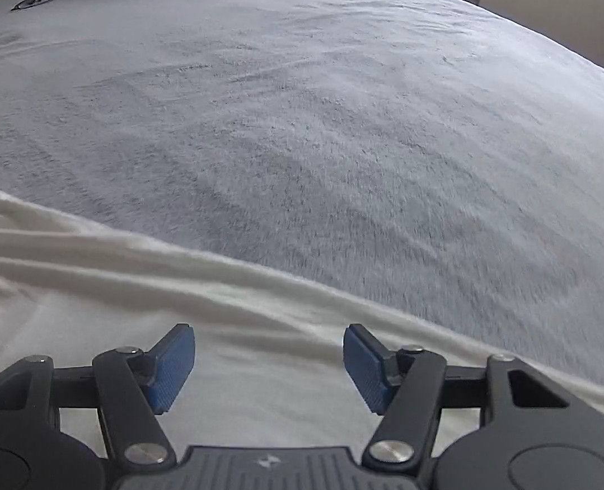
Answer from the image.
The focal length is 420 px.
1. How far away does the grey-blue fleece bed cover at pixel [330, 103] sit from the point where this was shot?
0.391 m
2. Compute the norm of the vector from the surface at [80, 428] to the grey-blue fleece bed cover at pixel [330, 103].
0.348 m
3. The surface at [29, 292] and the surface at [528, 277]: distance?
0.318 m
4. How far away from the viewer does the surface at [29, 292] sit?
0.194 m
